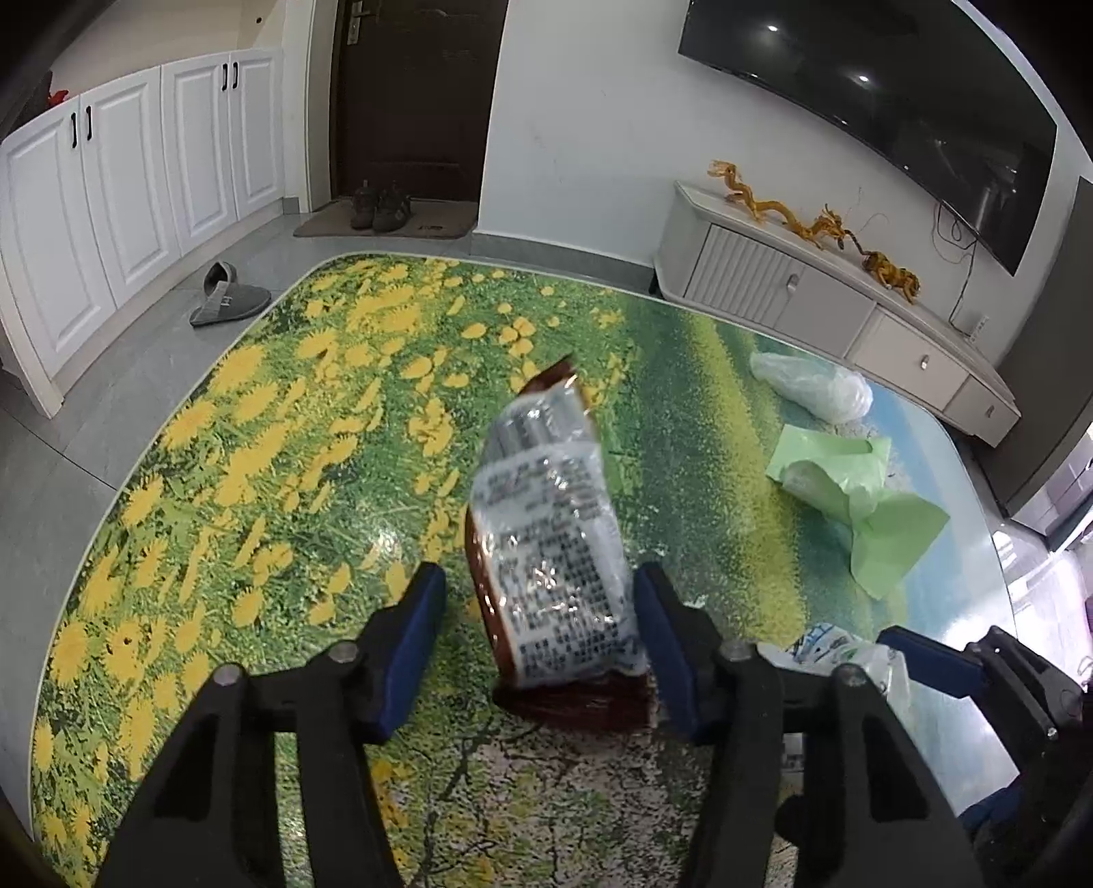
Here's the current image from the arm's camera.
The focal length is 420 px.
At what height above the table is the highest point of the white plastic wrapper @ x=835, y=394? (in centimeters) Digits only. 3.2
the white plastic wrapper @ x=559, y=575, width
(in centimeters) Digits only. 3.6
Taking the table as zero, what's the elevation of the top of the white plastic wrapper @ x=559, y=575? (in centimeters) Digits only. 5.2
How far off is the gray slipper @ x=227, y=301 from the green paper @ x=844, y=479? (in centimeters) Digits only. 136.9
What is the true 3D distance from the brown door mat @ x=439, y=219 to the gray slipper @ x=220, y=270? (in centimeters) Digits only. 90.4
